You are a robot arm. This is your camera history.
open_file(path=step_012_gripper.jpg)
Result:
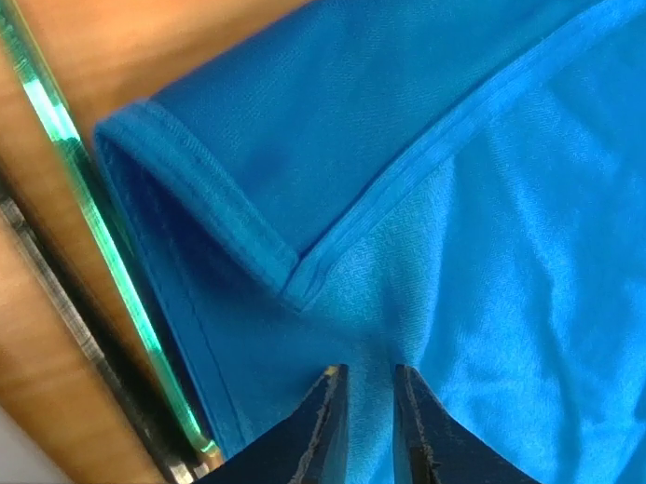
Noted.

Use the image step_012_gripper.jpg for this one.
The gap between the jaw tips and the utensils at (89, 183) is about 3.0 in.
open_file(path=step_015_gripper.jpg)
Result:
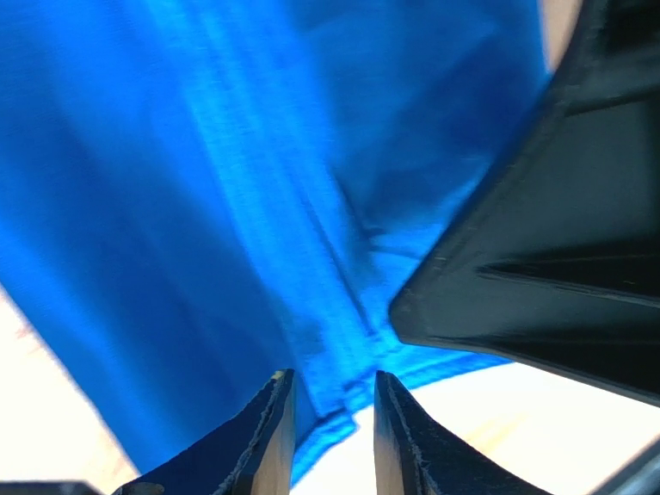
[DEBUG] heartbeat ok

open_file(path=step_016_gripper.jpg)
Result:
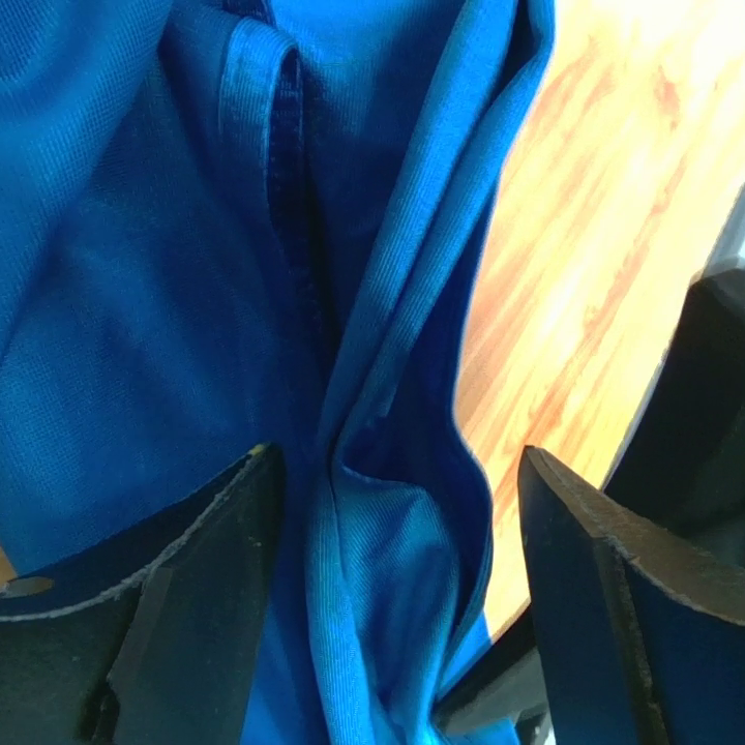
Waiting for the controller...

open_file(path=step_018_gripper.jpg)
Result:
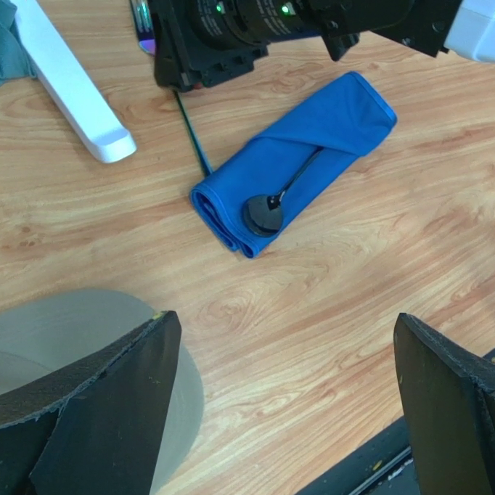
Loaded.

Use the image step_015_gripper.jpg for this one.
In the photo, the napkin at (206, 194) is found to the left of the gripper.
